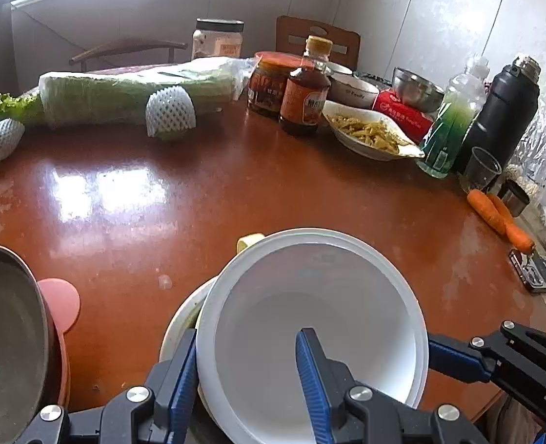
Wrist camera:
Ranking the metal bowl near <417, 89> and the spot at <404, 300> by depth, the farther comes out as the metal bowl near <417, 89>.
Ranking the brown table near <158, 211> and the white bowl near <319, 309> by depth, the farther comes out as the brown table.
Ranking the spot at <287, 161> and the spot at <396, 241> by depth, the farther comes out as the spot at <287, 161>.
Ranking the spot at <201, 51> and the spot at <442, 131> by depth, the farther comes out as the spot at <201, 51>.
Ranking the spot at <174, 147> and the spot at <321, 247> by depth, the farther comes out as the spot at <174, 147>.
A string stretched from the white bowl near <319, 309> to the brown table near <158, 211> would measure 181mm.
